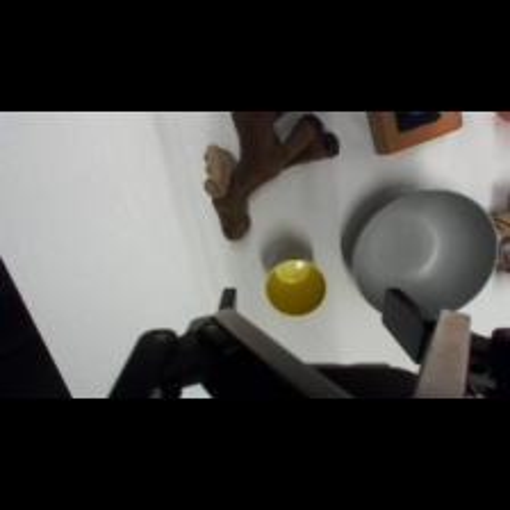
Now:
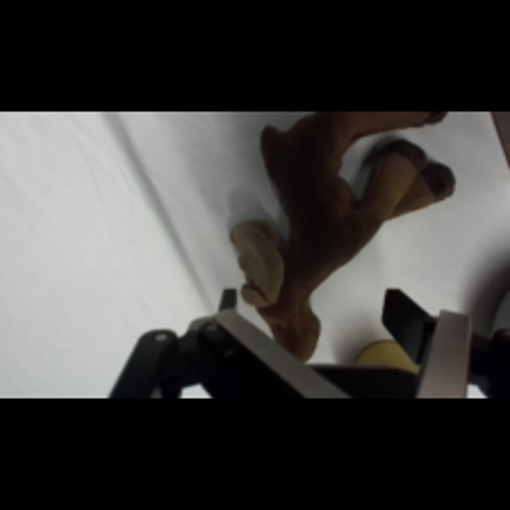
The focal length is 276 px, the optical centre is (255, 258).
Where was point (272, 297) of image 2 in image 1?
[222, 191]
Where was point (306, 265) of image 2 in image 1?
[244, 173]
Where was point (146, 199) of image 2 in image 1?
[154, 124]
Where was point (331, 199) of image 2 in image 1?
[262, 136]
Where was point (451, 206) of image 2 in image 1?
[339, 163]
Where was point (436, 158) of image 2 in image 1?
[329, 129]
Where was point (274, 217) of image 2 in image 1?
[234, 151]
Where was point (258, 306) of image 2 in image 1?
[213, 197]
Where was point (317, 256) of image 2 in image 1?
[251, 168]
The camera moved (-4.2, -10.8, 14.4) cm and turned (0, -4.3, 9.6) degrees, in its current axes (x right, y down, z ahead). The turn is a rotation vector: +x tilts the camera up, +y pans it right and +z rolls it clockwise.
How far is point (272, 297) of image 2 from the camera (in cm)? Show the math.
In image 1: (222, 191)
Lens distortion: small
Without the rotation = (222, 191) rotated by (0, 4.3, -9.6) degrees = (232, 196)
Parallax in y = 196 - 297 = -101 px
Pixels from centre = 196 - 258 = -62 px
Depth = (focal length × move down - pixels from centre × move ahead) / parallax = (276 × (-10.8) - (-62) × 14.4) / (-101) = (-2980.8 - (-892.8)) / (-101) = -2088 / (-101) = 20.7 cm
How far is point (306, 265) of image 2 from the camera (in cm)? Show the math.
In image 1: (244, 173)
Lens distortion: small
Without the rotation = (244, 173) rotated by (0, 4.3, -9.6) degrees = (251, 174)
Parallax in y = 174 - 265 = -91 px
Pixels from centre = 174 - 258 = -84 px
Depth = (focal length × move down - pixels from centre × move ahead) / parallax = (276 × (-10.8) - (-84) × 14.4) / (-91) = (-2980.8 - (-1209.6)) / (-91) = -1771.2 / (-91) = 19.5 cm
